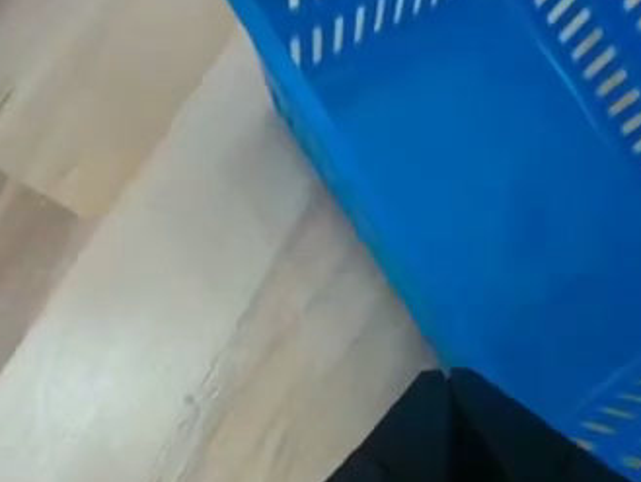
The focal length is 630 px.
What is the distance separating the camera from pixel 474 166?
0.190 meters

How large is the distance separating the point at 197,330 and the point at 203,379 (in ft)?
0.043

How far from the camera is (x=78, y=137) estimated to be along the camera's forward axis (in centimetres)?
18.2

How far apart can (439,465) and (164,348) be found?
0.115 m

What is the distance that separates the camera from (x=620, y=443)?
152 millimetres

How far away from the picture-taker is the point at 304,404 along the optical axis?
0.169 m

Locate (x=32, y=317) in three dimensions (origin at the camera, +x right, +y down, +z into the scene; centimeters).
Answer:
(-7.3, 2.0, 16.8)

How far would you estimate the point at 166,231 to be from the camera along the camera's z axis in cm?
17.8

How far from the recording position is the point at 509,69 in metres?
0.198

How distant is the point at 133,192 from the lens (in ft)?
0.589

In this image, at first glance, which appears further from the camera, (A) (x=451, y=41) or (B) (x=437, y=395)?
(A) (x=451, y=41)

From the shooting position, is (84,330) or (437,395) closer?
(437,395)

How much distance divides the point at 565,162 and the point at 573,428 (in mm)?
81

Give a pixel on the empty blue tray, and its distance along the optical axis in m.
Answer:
[585, 184], 0.192 m

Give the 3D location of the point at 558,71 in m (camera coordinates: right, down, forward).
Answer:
(0.077, -0.055, 0.200)

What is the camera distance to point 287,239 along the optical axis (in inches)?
7.11

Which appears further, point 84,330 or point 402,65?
point 402,65

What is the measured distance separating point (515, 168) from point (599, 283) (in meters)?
0.044
